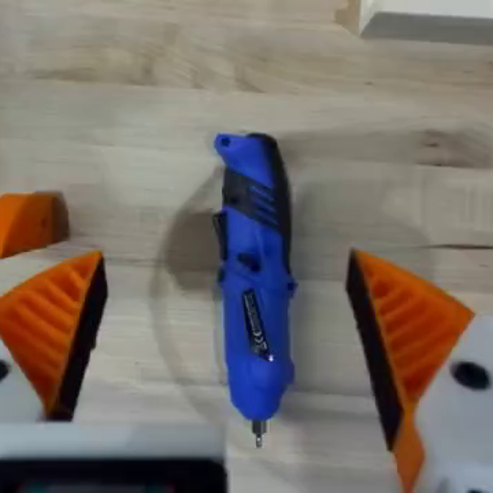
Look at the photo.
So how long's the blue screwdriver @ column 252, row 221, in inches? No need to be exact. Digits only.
8
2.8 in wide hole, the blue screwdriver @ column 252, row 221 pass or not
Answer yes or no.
yes
